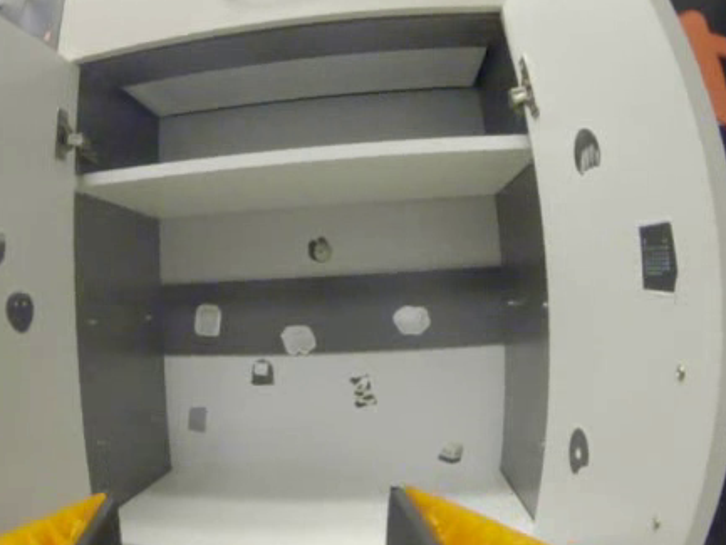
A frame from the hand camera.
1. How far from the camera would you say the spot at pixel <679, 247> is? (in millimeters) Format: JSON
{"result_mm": 248}
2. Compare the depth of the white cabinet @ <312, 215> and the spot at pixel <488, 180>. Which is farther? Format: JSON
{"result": "white cabinet @ <312, 215>"}
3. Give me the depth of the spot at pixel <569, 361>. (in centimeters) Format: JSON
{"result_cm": 42}
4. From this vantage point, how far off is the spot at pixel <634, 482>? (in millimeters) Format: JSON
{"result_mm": 286}
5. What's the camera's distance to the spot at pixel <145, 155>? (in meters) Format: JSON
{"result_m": 0.71}
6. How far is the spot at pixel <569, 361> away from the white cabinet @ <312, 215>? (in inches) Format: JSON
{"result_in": 19}
